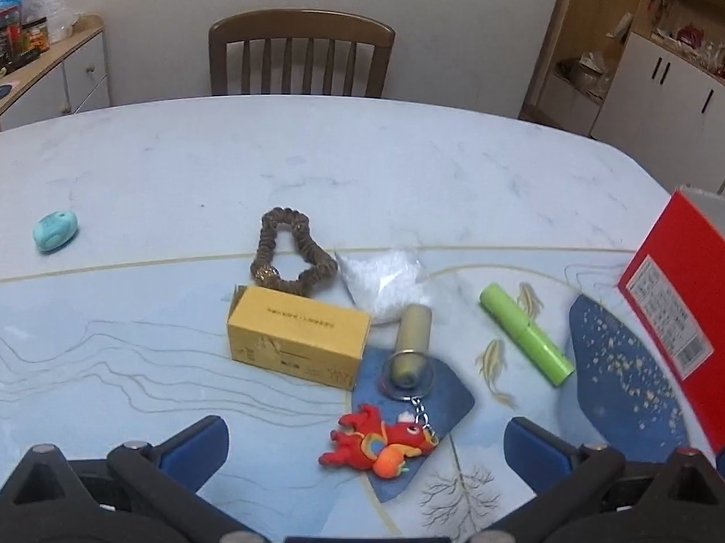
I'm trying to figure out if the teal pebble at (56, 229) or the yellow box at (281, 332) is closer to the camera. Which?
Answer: yellow box
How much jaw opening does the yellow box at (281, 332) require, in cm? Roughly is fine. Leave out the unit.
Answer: 4
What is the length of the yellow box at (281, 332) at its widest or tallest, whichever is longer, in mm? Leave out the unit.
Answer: 70
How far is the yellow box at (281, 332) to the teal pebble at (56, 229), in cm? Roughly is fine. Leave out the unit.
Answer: 21
